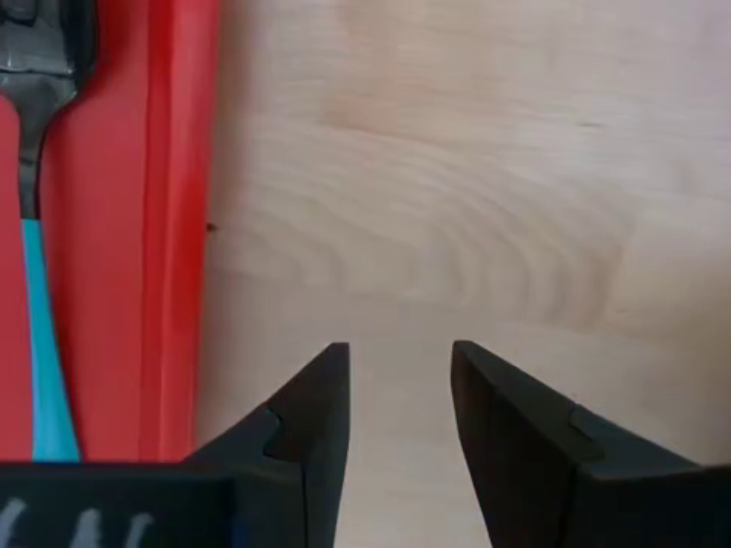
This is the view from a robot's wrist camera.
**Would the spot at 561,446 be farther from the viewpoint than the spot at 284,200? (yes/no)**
no

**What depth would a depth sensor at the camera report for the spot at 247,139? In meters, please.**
about 0.136 metres

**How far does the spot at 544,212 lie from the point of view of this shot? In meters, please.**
about 0.145 metres

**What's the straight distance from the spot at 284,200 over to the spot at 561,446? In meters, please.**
about 0.102 metres

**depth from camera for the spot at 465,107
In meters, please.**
about 0.137 metres

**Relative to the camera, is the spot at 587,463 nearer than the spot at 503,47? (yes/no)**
yes

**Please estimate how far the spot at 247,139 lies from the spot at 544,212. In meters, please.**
about 0.088 metres

